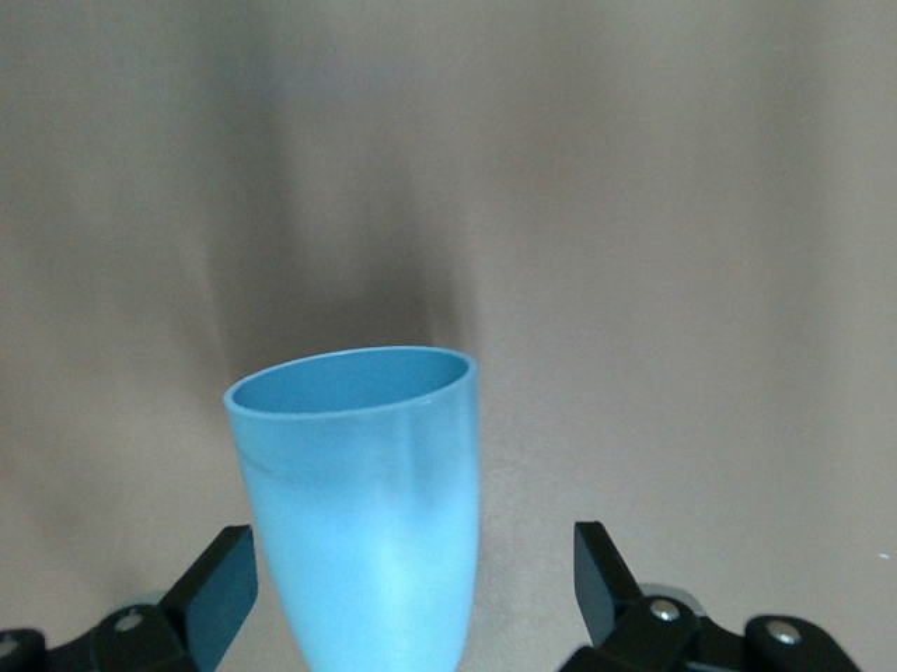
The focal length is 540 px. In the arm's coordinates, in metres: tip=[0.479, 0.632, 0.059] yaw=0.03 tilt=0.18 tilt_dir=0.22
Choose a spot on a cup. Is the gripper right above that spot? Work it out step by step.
Cup: at (356, 441)
Going straight down, the gripper lands at: (416, 535)
Error right in the image ≈ -0.017 m
Error up in the image ≈ 0.036 m
Image right, in the arm's axes = (cos(yaw), sin(yaw)) = (cos(0.03), sin(0.03)) = (1.000, 0.030)
Image up, in the arm's axes = (-sin(yaw), cos(yaw)) = (-0.030, 1.000)
Move = error right × image right + error up × image up = -0.017 × (1.000, 0.030) + 0.036 × (-0.030, 1.000) = (-0.018, 0.035) m
Goal = tip + move = (0.479, 0.632) + (-0.018, 0.035) = (0.461, 0.667) m
Distance to move = √((-0.018)² + 0.035²) = 0.039 m
Lined up (within 0.02 m)? 0.039 ≥ 0.02, so no
